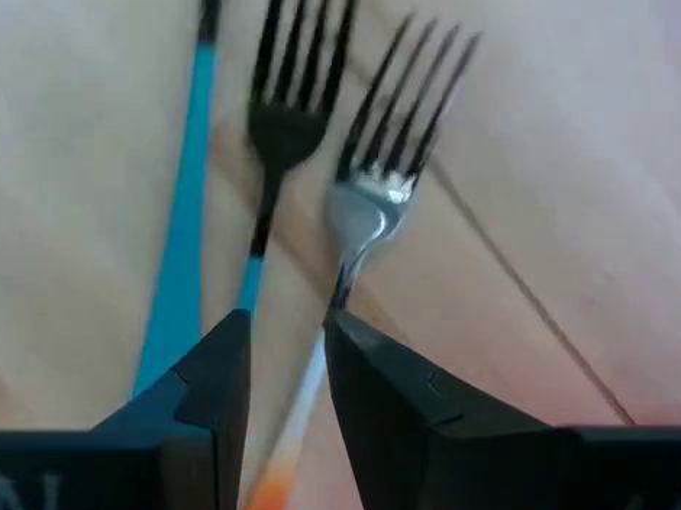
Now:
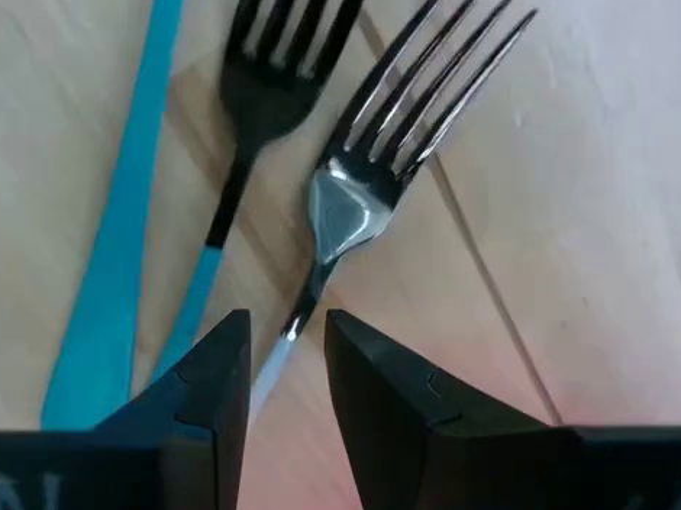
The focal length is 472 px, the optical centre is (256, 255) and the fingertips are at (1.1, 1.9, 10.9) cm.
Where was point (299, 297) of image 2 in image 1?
[333, 295]
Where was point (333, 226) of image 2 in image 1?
[354, 230]
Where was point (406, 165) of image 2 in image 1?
[408, 173]
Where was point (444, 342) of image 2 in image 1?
[475, 327]
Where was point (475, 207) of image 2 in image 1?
[480, 203]
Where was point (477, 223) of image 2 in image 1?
[484, 215]
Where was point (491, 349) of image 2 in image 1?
[522, 329]
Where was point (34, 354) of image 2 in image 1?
[119, 369]
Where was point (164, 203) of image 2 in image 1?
[214, 227]
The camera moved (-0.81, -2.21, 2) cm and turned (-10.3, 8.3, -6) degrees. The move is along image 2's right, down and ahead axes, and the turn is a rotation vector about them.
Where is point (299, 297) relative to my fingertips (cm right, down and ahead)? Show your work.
Same point in image 1: (333, 295)
Lens distortion: small
Corrected for the turn = (333, 295) rotated by (10.3, -8.3, 6) degrees = (264, 214)
Shift in y = 214 - 297 = -83 px
Pixels from centre = 214 - 255 = -41 px
Depth = (focal length × move down - pixels from centre × move ahead) / shift = (472 × (-2.21) - (-41) × 2) / (-83) = (-1043.12 - (-82)) / (-83) = -961.12 / (-83) = 11.6 cm
Right of the camera = (x - centre x) × depth / focal length = (299 - 256) × 11.6 / 472 = 1.1 cm
Down from the camera = (y - centre y) × depth / focal length = (297 - 255) × 11.6 / 472 = 1.0 cm
Offset = (right, down, depth) - fingertips = (1.1, 1.0, 11.6) - (1.1, 1.9, 10.9) = (0.0, -0.9, 0.7) cm
Between the fingers? maybe
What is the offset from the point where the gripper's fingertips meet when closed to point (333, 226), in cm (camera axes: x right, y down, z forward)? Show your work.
Same point in image 1: (354, 230)
Lens distortion: small
Corrected for the turn = (354, 230) rotated by (10.3, -8.3, 6) degrees = (292, 152)
Shift in y = 152 - 226 = -74 px
Pixels from centre = 152 - 255 = -103 px
Depth = (focal length × move down - pixels from centre × move ahead) / shift = (472 × (-2.21) - (-103) × 2) / (-74) = (-1043.12 - (-206)) / (-74) = -837.12 / (-74) = 11.3 cm
Right of the camera = (x - centre x) × depth / focal length = (333 - 256) × 11.3 / 472 = 1.8 cm
Down from the camera = (y - centre y) × depth / focal length = (226 - 255) × 11.3 / 472 = -0.7 cm
Offset = (right, down, depth) - fingertips = (1.8, -0.7, 11.3) - (1.1, 1.9, 10.9) = (0.7, -2.6, 0.4) cm
Between the fingers? no
